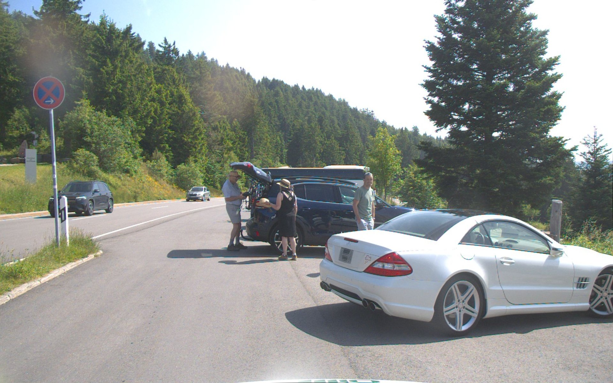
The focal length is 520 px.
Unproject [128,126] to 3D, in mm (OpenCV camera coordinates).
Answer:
(-17934, -5770, 50478)

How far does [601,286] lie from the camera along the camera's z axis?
6714mm

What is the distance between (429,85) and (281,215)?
13.5 metres

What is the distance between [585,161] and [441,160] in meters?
14.0

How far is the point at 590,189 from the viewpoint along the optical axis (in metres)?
28.3

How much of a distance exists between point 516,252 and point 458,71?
1528 centimetres

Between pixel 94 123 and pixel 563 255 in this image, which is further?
pixel 94 123

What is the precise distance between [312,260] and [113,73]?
52.1m

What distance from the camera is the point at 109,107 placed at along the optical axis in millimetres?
57447

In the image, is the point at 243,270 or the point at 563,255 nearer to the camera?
the point at 563,255

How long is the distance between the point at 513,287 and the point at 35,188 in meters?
34.5

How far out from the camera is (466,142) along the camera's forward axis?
1964cm

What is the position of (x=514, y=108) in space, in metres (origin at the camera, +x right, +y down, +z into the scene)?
(7.41, -2.80, 18.78)

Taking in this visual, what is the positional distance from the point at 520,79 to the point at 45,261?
60.2ft

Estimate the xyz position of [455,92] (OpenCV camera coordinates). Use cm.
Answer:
(548, -347, 1960)

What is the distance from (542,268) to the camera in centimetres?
610

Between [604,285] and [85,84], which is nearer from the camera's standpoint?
[604,285]

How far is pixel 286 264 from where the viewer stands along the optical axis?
990 cm

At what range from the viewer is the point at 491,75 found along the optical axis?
1993cm

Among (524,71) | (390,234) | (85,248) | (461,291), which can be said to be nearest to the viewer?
(461,291)

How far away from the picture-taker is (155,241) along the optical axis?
1326cm

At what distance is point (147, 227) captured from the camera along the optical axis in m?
17.3

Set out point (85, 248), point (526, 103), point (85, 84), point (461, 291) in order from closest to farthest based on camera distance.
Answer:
1. point (461, 291)
2. point (85, 248)
3. point (526, 103)
4. point (85, 84)
